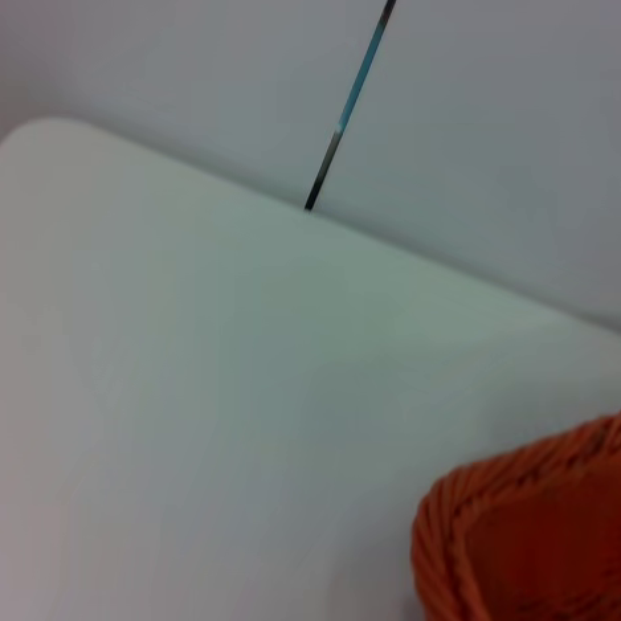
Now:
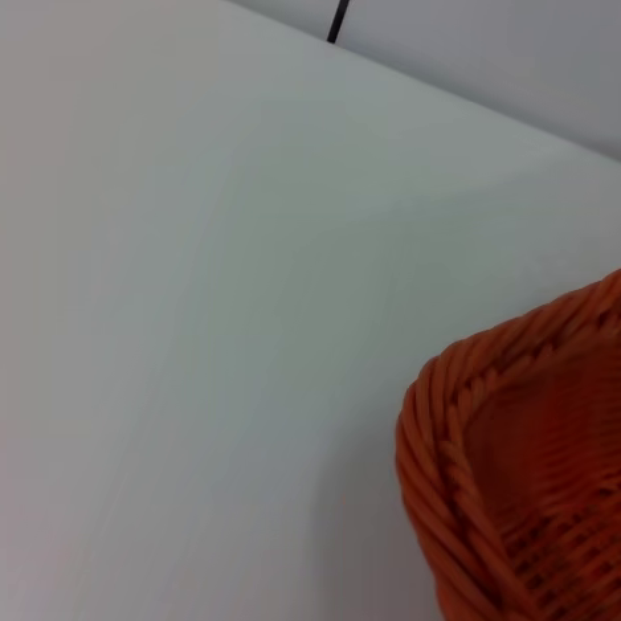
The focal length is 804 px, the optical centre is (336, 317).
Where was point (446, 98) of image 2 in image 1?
[415, 259]
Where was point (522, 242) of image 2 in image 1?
[486, 394]
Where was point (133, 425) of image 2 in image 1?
[135, 586]
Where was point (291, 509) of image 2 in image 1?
out of view
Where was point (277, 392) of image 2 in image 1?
[267, 548]
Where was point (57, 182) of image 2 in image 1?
[68, 351]
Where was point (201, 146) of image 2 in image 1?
[198, 311]
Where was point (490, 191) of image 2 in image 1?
[456, 346]
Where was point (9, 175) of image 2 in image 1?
[25, 346]
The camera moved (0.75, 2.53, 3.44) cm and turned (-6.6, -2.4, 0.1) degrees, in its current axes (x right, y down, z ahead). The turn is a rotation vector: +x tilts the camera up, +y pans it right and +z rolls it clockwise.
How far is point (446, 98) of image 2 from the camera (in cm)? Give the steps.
Match in image 1: (415, 259)
Lens distortion: small
Without the rotation = (415, 259) rotated by (6.6, 2.4, -0.1) degrees = (450, 164)
Shift in y = 164 - 98 = 66 px
Pixels from centre = 164 - 317 = -153 px
Depth = (focal length * move down - pixels from centre * move ahead) / shift = (804 * 2.53 - (-153) * 3.44) / 66 = (2034.12 - (-526.32)) / 66 = 2560.44 / 66 = 38.8 cm
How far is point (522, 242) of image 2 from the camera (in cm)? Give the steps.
Match in image 1: (486, 394)
Lens distortion: small
Without the rotation = (486, 394) rotated by (6.6, 2.4, -0.1) degrees = (520, 301)
Shift in y = 301 - 242 = 59 px
Pixels from centre = 301 - 317 = -16 px
Depth = (focal length * move down - pixels from centre * move ahead) / shift = (804 * 2.53 - (-16) * 3.44) / 59 = (2034.12 - (-55.04)) / 59 = 2089.16 / 59 = 35.4 cm
